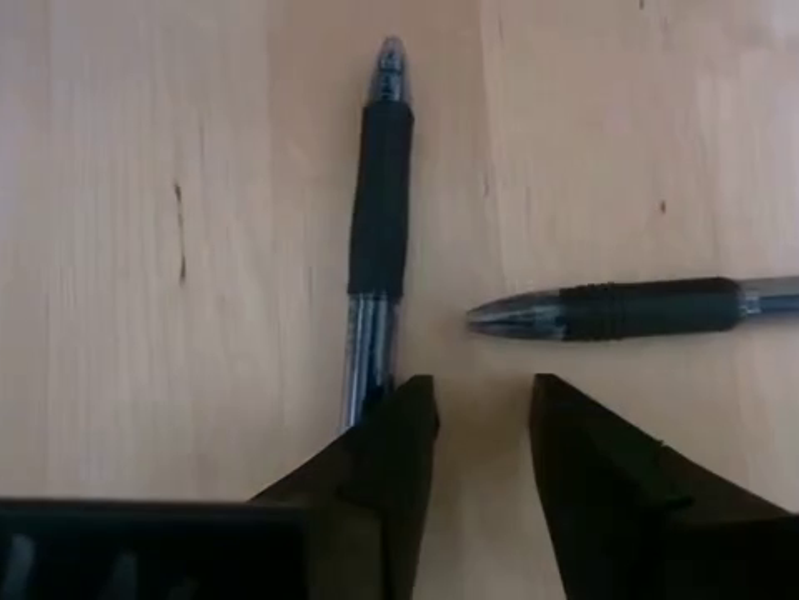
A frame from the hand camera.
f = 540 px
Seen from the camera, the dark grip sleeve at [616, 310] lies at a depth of 10.0 centimeters.
